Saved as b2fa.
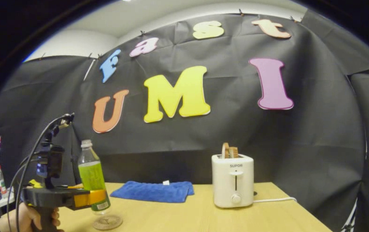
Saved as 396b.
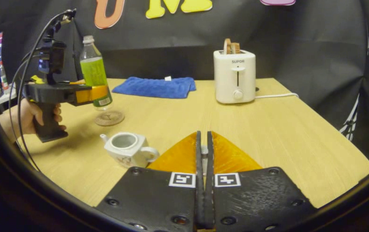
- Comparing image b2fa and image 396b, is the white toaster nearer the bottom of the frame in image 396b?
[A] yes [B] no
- [B]
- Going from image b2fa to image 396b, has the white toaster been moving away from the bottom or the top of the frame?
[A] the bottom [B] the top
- [A]
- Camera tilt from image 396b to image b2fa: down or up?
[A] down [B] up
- [B]
